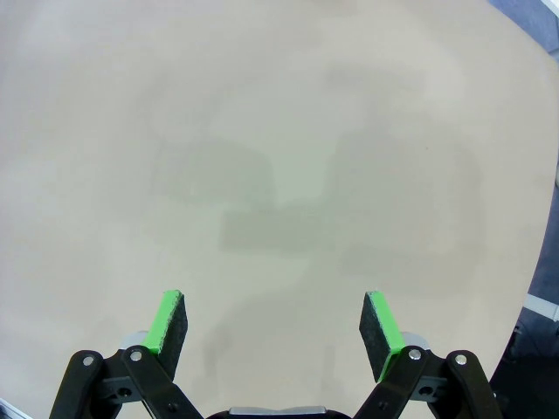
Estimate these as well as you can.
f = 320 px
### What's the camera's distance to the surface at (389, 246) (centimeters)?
24.6 centimeters, roughly.

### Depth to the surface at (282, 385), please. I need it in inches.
Around 9.7 inches.

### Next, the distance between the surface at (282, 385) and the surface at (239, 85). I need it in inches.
9.7 inches

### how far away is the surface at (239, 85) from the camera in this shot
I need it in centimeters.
About 22.3 centimeters from the camera.

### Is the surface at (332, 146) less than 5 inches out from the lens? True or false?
false

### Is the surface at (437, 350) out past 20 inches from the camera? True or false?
false

